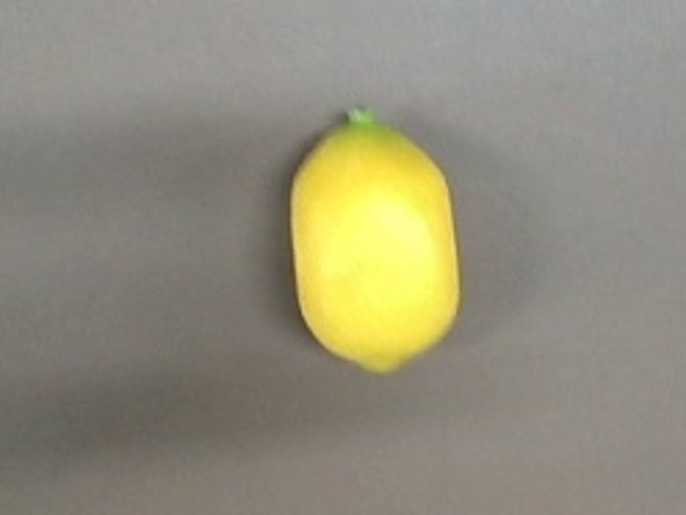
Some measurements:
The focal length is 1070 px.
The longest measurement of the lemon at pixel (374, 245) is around 9.4 centimetres.
